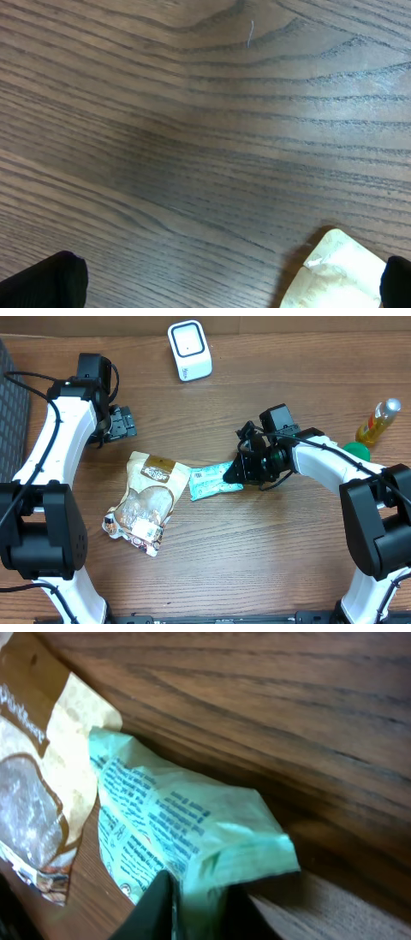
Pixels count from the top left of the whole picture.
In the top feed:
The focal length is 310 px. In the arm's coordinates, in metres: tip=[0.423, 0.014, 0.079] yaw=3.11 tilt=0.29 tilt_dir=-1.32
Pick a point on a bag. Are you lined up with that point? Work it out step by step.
Bag: at (330, 289)
Where the gripper would land: (240, 193)
Error right in the image ≈ 0.051 m
Error up in the image ≈ -0.047 m
Image right, in the arm's axes = (cos(yaw), sin(yaw)) = (cos(3.11), sin(3.11)) = (-1.000, 0.032)
Image up, in the arm's axes = (-sin(yaw), cos(yaw)) = (-0.032, -1.000)
Move = error right · image right + error up · image up = 0.051 · (-1.000, 0.032) + (-0.047) · (-0.032, -1.000) = (-0.049, 0.049) m
New position = tip + move = (0.423, 0.014) + (-0.049, 0.049) = (0.374, 0.063) m
Length of the move = √((-0.049)² + 0.049²) = 0.069 m
Lined up (within 0.02 m)? 0.069 ≥ 0.02, so no
